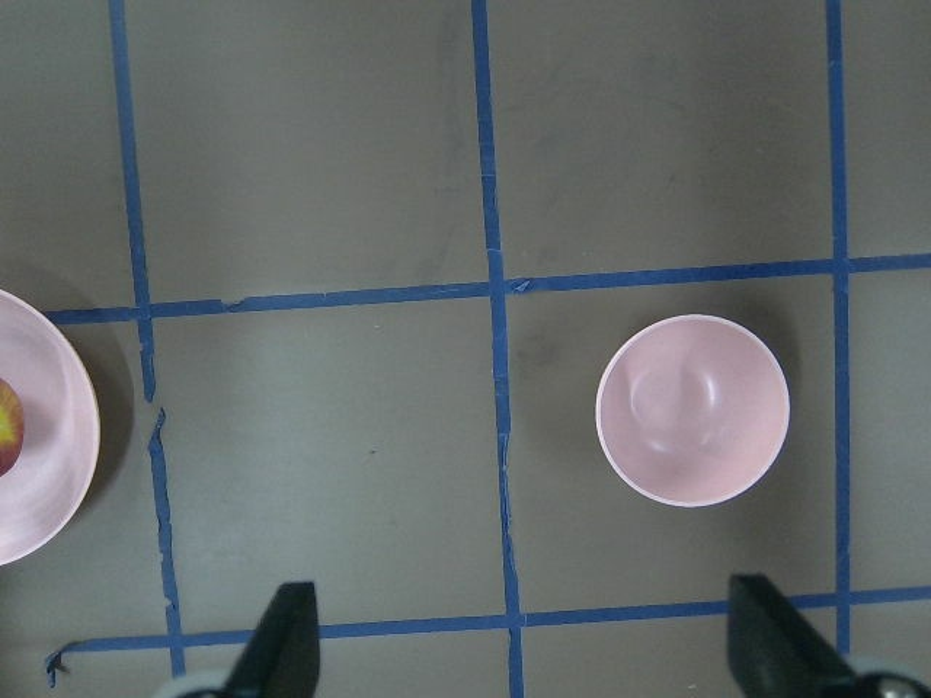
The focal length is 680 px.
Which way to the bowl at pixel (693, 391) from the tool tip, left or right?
Right, as far as I can tell.

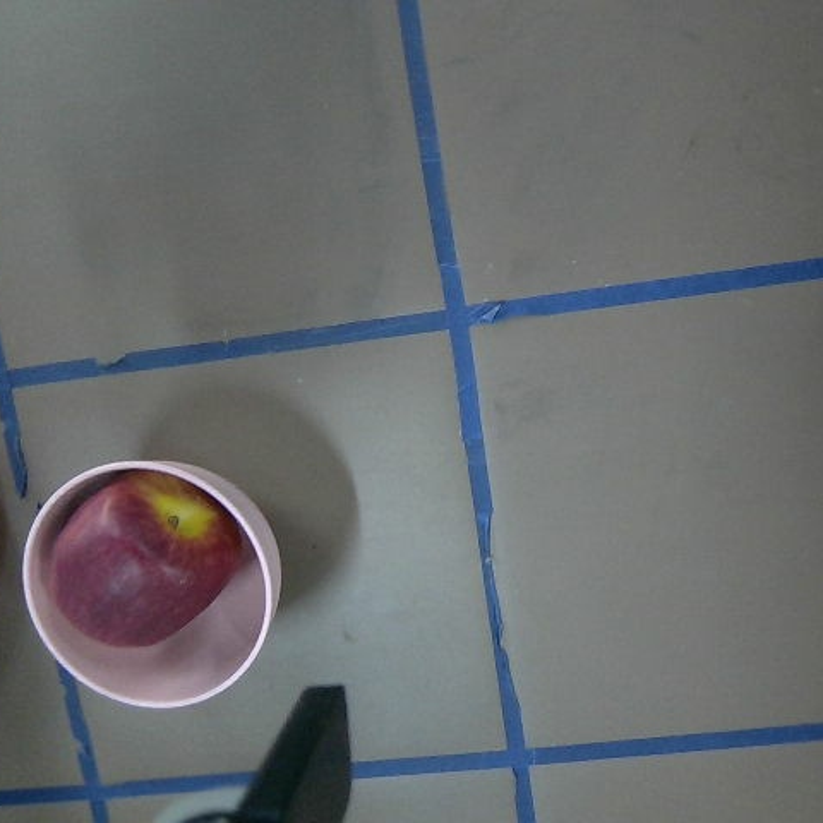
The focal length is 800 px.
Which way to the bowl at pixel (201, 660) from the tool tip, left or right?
Left, as far as I can tell.

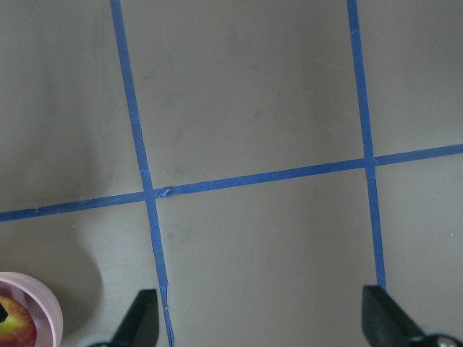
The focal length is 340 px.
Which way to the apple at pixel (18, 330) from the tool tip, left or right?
Left, as far as I can tell.

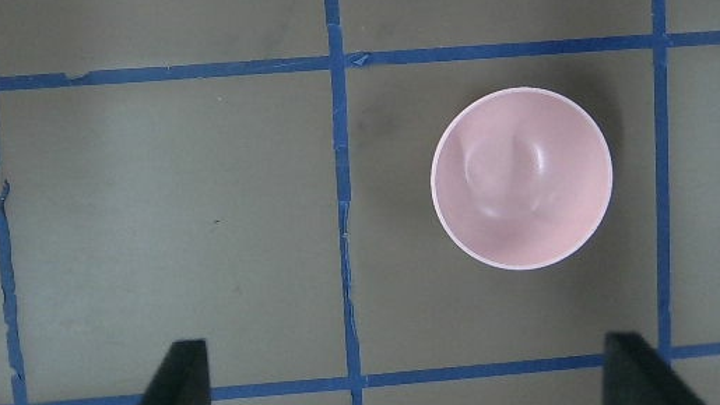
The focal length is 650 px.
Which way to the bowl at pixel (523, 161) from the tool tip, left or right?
Right, as far as I can tell.

